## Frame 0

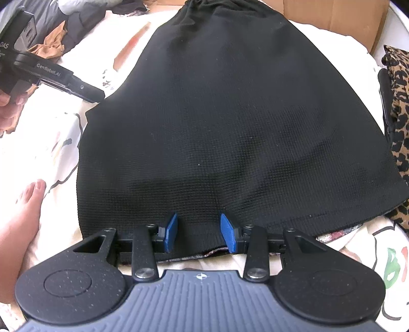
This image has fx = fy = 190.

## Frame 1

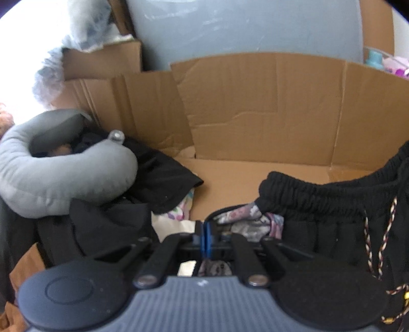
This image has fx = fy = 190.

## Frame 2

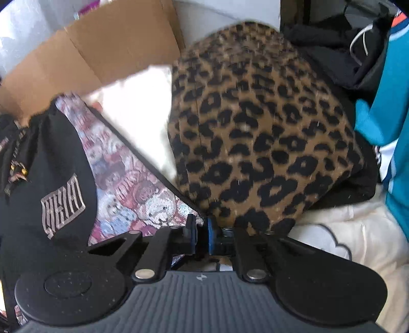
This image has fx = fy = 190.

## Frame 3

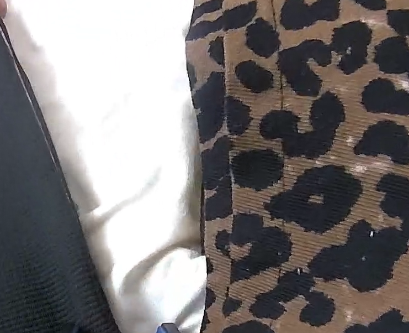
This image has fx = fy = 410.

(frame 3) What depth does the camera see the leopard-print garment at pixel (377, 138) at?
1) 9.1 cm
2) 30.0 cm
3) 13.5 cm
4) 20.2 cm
3
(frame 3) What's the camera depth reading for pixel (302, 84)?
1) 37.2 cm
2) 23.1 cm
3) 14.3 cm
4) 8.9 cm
3
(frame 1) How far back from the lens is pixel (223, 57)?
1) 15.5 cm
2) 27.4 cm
2
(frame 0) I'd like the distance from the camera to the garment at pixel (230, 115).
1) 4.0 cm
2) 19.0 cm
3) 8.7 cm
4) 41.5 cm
2
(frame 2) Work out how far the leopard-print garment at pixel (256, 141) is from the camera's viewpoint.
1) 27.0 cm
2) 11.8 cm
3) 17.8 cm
3
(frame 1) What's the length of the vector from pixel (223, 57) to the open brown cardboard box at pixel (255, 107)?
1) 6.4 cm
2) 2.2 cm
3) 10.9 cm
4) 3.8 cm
3
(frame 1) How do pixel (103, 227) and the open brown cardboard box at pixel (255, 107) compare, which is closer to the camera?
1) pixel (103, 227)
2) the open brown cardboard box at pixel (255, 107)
1
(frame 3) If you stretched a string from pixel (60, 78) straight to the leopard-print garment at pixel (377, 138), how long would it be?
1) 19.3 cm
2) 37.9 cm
1
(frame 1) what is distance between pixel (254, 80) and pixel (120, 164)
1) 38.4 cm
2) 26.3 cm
2
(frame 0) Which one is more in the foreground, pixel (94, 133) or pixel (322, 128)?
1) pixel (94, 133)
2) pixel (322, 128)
2
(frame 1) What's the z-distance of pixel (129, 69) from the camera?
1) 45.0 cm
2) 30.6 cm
2
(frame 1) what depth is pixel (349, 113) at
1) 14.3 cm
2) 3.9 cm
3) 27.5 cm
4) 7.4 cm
3
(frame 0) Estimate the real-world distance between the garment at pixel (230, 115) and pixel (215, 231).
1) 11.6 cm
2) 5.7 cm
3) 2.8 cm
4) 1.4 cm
1
